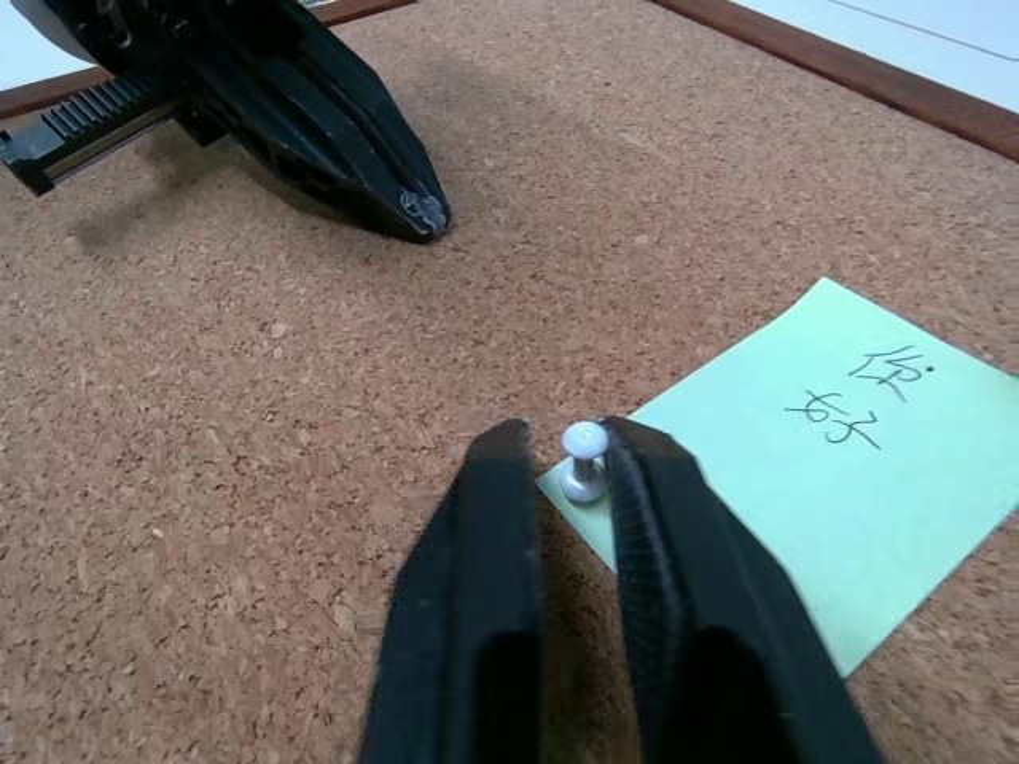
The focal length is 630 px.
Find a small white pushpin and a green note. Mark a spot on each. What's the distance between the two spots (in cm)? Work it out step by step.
Small white pushpin: at (585, 438), depth ≈ 9.6 cm
Green note: at (854, 436), depth ≈ 10.9 cm
Offset in the image plane ≈ 4.9 cm
Depth offset = 10.9 - 9.6 = 1.3 cm
Straight-line distance = sqrt(offset in the image plane^2 + depth offset^2) = sqrt(4.9^2 + 1.3^2) = 5.1 cm
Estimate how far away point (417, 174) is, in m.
0.15
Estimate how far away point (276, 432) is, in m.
0.12
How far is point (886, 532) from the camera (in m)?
0.10
